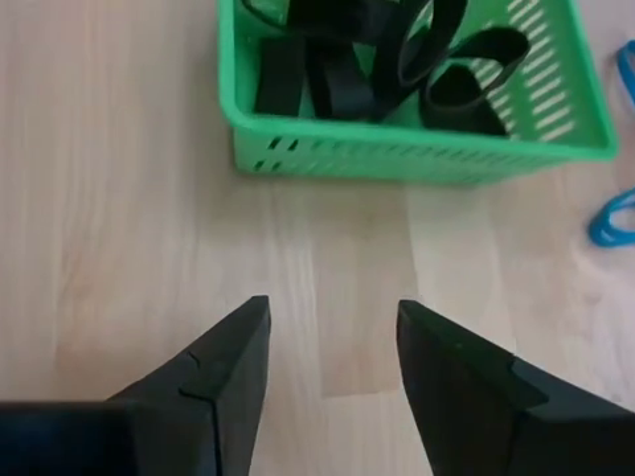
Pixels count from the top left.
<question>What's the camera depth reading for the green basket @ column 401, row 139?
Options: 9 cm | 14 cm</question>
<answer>14 cm</answer>
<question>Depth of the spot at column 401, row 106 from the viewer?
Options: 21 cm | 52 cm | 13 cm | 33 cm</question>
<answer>21 cm</answer>
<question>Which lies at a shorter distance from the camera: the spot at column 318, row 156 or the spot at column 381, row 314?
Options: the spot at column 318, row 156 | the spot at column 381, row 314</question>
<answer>the spot at column 318, row 156</answer>
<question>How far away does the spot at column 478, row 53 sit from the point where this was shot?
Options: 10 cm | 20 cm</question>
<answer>20 cm</answer>
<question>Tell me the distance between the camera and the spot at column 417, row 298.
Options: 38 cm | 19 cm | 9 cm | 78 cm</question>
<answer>19 cm</answer>
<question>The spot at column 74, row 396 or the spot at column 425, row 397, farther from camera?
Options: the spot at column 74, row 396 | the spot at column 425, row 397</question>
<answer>the spot at column 74, row 396</answer>
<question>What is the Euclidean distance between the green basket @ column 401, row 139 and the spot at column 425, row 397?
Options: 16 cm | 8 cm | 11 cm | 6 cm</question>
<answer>8 cm</answer>
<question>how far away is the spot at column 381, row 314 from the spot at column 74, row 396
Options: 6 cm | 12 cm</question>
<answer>12 cm</answer>
